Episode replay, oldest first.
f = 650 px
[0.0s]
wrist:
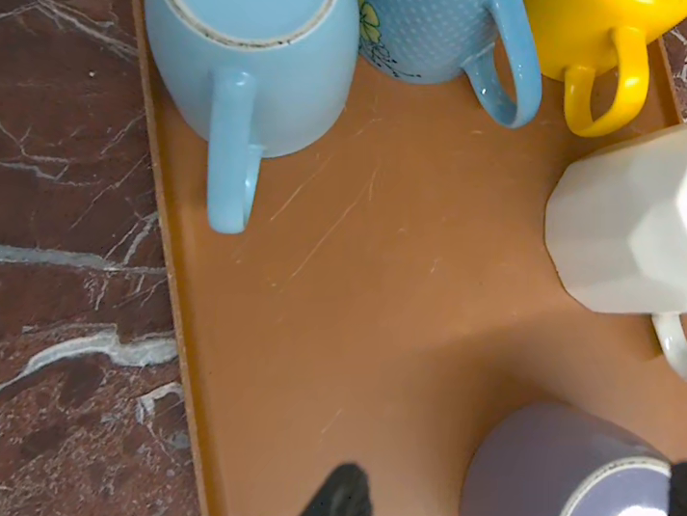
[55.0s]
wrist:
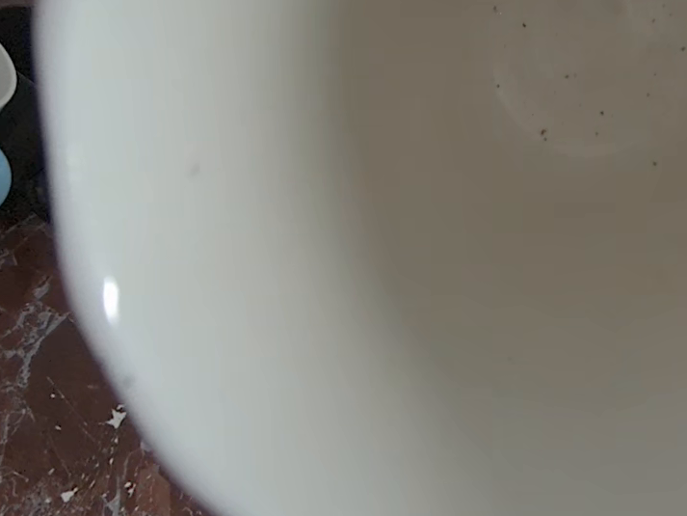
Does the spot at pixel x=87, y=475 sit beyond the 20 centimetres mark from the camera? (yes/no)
Yes
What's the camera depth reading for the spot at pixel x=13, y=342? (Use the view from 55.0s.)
That's 46.3 centimetres.
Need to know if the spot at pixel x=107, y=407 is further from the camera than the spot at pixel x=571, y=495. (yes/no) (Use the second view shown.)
Yes
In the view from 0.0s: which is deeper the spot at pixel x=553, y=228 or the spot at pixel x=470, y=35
The spot at pixel x=553, y=228 is the more distant one.
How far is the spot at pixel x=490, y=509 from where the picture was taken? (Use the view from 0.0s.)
It's 28.8 centimetres away.
